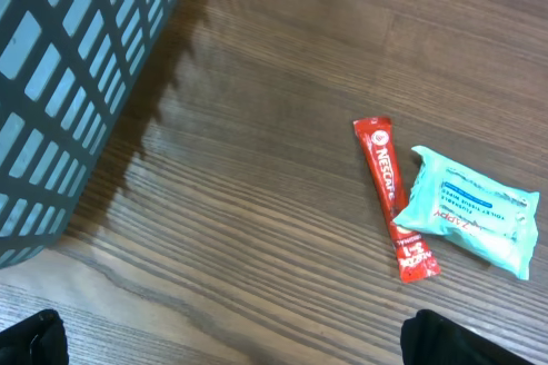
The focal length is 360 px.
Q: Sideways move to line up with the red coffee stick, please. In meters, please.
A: 0.139 right
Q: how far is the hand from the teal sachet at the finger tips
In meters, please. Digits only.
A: 0.294
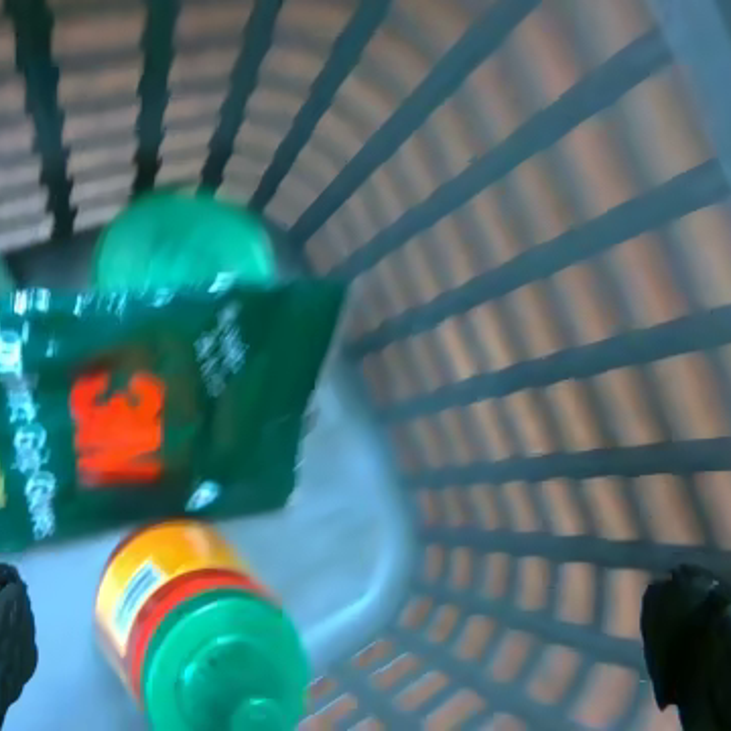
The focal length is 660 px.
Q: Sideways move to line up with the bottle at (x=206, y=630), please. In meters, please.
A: 0.034 left
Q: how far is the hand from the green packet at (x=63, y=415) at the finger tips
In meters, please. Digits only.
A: 0.157
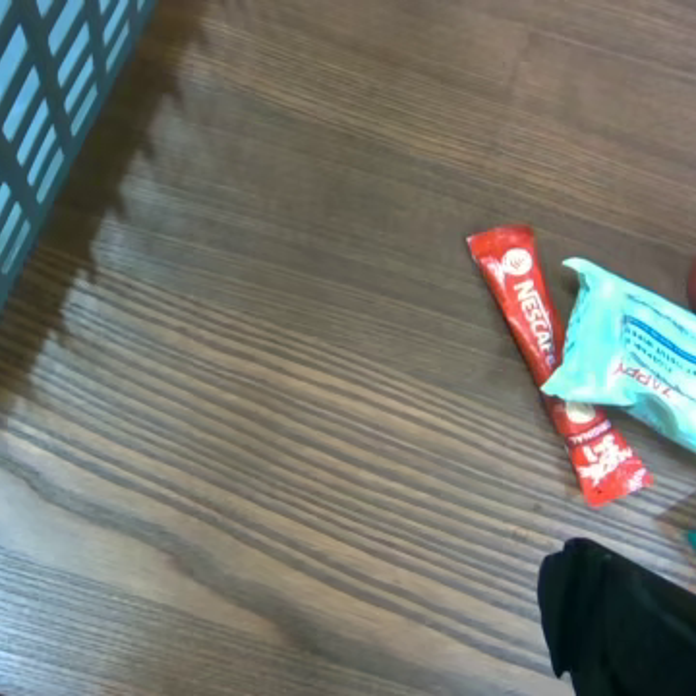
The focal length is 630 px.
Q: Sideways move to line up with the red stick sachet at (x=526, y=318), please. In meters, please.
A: 0.142 right
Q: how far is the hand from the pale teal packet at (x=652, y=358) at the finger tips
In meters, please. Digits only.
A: 0.288
